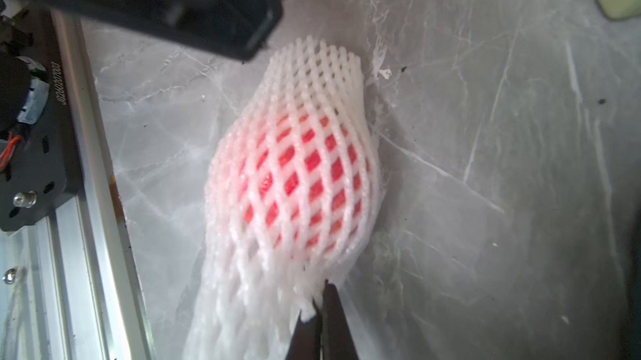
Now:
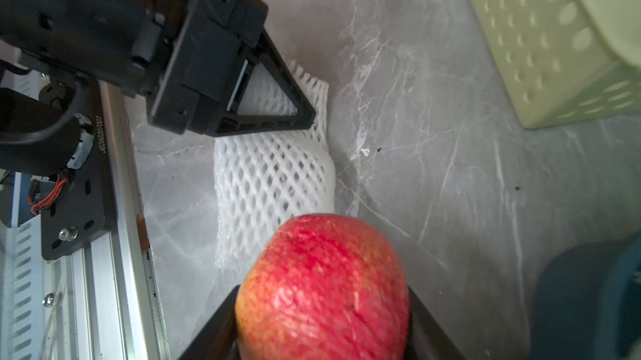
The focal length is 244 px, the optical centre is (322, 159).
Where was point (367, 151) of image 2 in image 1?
[387, 73]
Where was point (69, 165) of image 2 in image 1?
[20, 118]
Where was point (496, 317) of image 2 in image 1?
[576, 273]
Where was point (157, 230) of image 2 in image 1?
[130, 189]
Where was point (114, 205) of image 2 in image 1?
[80, 164]
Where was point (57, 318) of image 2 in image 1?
[21, 296]
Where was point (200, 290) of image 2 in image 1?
[184, 257]
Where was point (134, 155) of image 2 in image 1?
[99, 105]
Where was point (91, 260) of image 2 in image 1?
[57, 230]
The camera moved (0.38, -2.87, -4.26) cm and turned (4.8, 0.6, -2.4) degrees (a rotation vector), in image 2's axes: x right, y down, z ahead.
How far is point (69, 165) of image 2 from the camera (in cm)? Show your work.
Match in image 1: (20, 118)
Lens distortion: small
Corrected for the turn = (20, 118) rotated by (-4.8, -0.6, 2.4) degrees = (19, 126)
Disparity in x = 19 - 69 = -50 px
Pixels from centre = 19 - 322 = -303 px
Depth = (focal length * move right - pixels from centre * move ahead) / disparity = (244 * 0.38 - (-303) * (-4.26)) / (-50) = (92.72 - 1290.78) / (-50) = -1198.06 / (-50) = 24.0 cm
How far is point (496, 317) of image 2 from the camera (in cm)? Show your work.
Match in image 1: (576, 273)
Lens distortion: small, but non-square pixels can throw off triangulation
Estimated depth ≈ 14.7 cm
